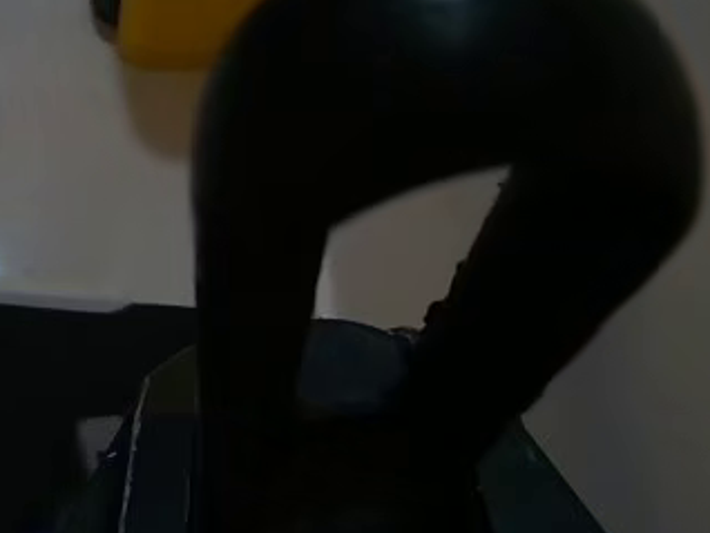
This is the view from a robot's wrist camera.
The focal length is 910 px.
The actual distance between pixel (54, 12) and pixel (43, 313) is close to 36.2 cm.
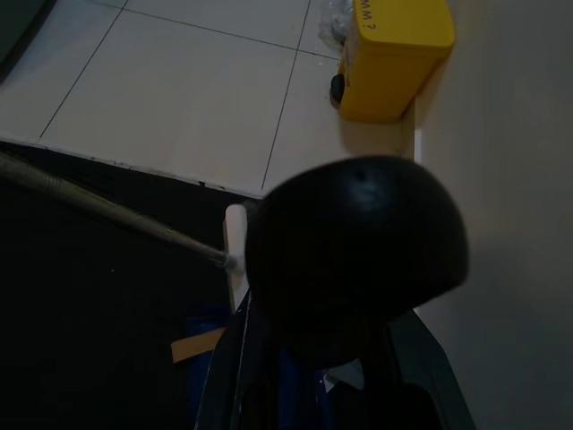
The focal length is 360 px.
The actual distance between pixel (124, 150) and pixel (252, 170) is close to 30.6 cm.
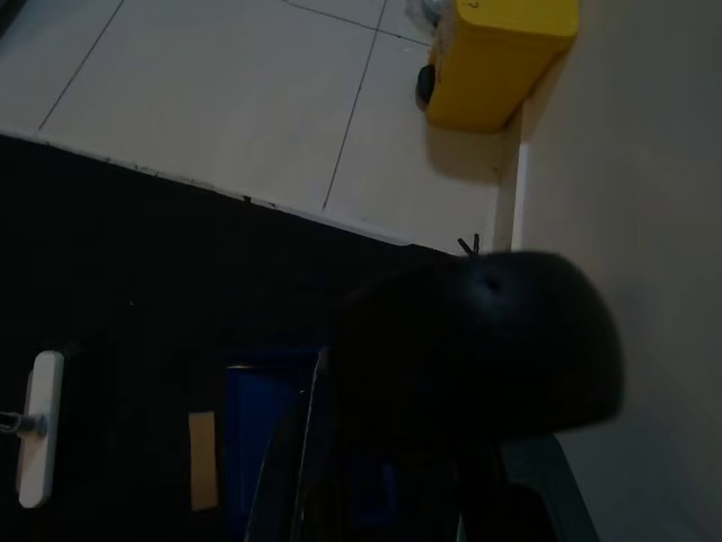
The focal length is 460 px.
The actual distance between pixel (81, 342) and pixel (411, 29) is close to 92.3 cm.
